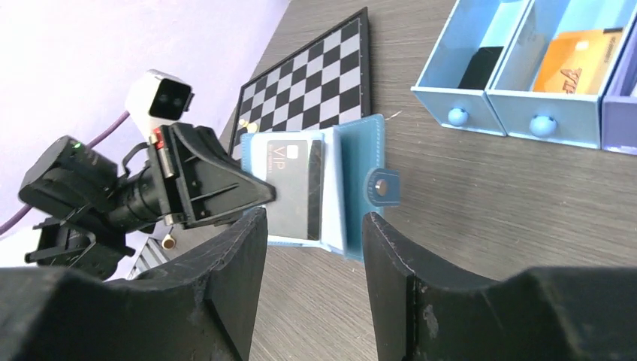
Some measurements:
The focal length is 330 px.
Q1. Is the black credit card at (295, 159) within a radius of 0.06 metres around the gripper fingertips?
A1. no

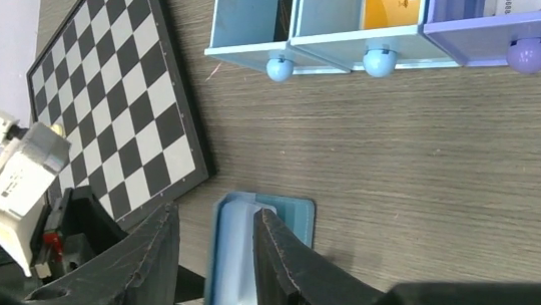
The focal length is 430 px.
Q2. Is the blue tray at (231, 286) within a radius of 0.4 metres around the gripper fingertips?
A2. yes

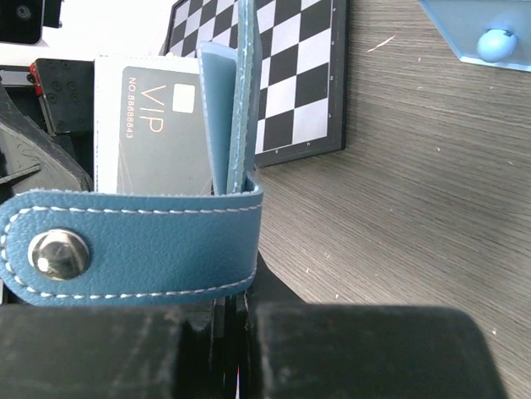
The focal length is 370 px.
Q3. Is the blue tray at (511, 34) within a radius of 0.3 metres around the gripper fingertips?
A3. yes

